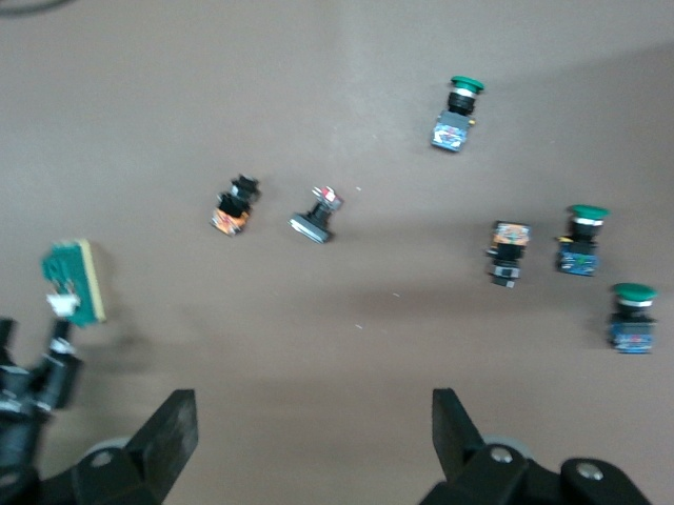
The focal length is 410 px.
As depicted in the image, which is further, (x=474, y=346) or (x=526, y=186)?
(x=474, y=346)

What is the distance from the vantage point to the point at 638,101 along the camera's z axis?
17.34 inches

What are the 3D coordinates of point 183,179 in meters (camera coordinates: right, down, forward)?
(-0.209, -0.100, 0.545)

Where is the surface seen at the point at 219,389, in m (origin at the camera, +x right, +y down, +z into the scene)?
(-0.178, 0.201, 0.601)

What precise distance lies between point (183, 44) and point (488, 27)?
1.204 feet

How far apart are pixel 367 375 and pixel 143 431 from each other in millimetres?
461

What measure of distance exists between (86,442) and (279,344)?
0.391 metres

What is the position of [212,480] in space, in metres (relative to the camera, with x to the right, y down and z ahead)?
(-0.201, 0.357, 0.637)

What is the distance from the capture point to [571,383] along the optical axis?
1.684 feet

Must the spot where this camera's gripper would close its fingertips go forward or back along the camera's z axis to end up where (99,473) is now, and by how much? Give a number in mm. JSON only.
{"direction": "back", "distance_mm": 64}

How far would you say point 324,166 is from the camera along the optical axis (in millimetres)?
511

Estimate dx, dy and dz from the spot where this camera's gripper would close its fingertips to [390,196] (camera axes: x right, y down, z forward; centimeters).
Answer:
(7.3, -13.1, 34.1)

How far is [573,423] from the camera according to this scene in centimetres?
52.3

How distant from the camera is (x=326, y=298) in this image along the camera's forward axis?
545mm

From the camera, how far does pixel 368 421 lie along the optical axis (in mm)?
571

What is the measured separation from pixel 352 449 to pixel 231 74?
0.536 metres

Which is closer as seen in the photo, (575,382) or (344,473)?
(575,382)

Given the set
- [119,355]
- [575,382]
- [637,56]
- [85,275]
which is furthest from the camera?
[119,355]

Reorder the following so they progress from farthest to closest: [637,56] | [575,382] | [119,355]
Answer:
[119,355]
[575,382]
[637,56]

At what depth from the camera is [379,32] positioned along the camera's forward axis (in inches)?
18.48

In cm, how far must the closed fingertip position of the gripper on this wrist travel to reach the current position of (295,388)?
44.0

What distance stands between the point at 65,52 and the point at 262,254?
37.5cm

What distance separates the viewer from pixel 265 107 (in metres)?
0.508

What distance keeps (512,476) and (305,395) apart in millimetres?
512

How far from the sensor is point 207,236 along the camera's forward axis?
1.823 ft

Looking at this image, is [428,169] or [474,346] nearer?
[428,169]

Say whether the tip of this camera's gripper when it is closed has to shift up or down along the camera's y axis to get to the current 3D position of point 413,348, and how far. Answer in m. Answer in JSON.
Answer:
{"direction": "down", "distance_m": 0.066}
